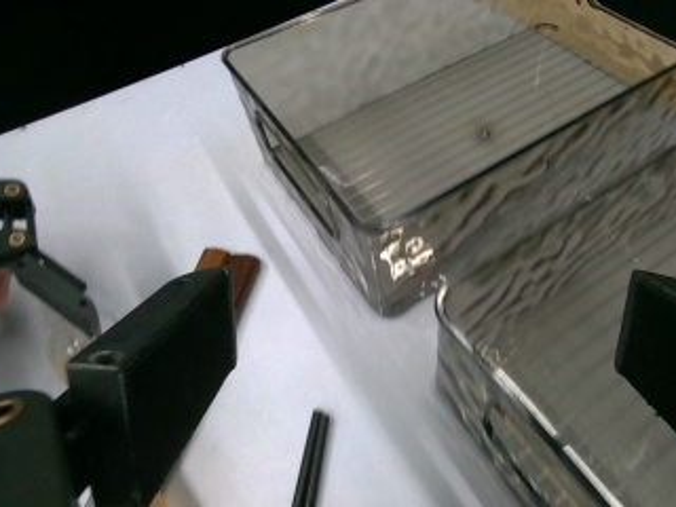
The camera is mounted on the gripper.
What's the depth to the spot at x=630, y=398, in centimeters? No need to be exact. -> About 19 cm from the camera.
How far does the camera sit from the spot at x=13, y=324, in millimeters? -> The camera is 268 mm from the spot at x=13, y=324.
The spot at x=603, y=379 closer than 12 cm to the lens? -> no
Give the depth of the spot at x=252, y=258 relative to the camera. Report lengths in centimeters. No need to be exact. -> Close to 26 cm.
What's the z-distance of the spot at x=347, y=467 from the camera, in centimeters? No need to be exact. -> Roughly 20 cm from the viewpoint.
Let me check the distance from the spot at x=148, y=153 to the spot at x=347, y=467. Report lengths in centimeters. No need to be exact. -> Best guess: 25 cm.
